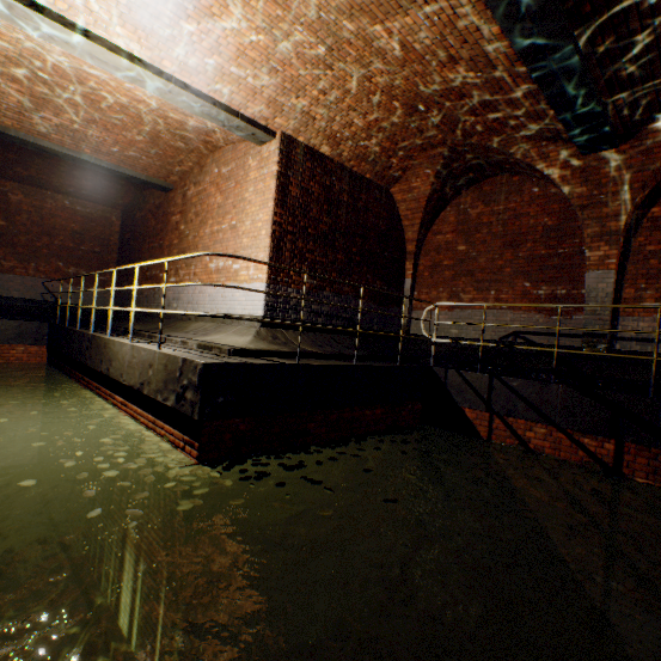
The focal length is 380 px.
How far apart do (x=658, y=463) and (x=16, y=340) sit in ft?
48.5

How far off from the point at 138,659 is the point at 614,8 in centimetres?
1020

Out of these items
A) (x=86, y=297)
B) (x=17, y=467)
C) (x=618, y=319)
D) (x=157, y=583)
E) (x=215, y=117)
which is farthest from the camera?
(x=86, y=297)

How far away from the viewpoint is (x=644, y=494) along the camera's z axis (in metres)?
5.49

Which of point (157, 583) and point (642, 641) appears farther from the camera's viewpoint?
point (642, 641)

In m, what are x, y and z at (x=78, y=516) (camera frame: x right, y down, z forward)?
(-5.25, 3.87, 7.87)

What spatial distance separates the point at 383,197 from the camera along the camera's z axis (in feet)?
33.2

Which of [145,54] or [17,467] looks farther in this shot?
[17,467]

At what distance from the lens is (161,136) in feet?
29.7

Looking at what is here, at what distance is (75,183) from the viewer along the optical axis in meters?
12.7

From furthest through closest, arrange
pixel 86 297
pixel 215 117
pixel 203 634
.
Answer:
pixel 86 297 > pixel 215 117 > pixel 203 634

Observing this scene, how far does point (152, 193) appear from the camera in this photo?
41.2 feet

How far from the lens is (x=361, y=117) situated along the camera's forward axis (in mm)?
7477

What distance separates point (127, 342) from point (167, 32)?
4.71 m

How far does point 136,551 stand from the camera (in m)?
5.55

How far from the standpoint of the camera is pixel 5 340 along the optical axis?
10.7 meters

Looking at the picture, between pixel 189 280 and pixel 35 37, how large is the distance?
212 inches

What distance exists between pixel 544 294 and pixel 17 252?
15.8 meters

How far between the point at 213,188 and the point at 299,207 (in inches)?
111

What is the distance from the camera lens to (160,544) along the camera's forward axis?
5.00 metres

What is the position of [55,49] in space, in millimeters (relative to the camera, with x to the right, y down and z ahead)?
(-4404, -4507, 6049)

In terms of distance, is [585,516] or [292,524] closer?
[292,524]

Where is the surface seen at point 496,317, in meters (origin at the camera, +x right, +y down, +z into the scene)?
(4.03, -0.33, 9.35)
